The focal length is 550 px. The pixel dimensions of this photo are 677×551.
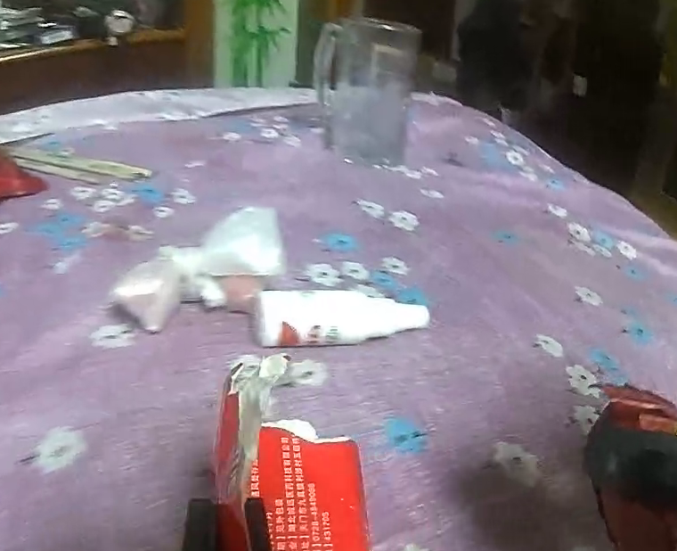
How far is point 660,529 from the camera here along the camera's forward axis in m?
0.130

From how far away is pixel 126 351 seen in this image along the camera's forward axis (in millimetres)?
271

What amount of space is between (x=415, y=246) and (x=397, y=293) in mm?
74

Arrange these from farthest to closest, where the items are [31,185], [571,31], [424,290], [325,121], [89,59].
[571,31]
[89,59]
[325,121]
[31,185]
[424,290]

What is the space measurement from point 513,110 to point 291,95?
109.39 inches

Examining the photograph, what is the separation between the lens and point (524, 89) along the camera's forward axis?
3.050 m

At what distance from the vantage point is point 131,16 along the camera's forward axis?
2.357 ft

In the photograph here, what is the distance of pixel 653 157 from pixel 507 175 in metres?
1.672

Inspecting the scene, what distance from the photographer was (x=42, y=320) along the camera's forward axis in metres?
0.284

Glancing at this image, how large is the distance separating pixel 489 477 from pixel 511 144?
0.548 meters

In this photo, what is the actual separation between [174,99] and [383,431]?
0.564 meters

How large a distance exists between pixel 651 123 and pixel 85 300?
217.1cm

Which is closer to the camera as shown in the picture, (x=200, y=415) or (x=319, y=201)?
(x=200, y=415)

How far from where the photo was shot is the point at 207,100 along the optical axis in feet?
2.264

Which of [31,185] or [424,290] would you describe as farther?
[31,185]

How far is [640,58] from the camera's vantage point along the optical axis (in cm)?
247.3

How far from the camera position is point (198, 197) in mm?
446

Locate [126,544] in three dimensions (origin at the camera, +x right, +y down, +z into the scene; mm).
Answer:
(-78, 101, 177)

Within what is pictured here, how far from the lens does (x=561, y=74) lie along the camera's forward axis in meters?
2.965

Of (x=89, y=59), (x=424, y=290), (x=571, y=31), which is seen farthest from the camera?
(x=571, y=31)

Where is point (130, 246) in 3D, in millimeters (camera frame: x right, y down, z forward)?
(-144, -23, 365)

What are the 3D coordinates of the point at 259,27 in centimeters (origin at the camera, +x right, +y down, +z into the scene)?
(-13.3, -49.9, 100.8)

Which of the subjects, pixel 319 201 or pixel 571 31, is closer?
pixel 319 201
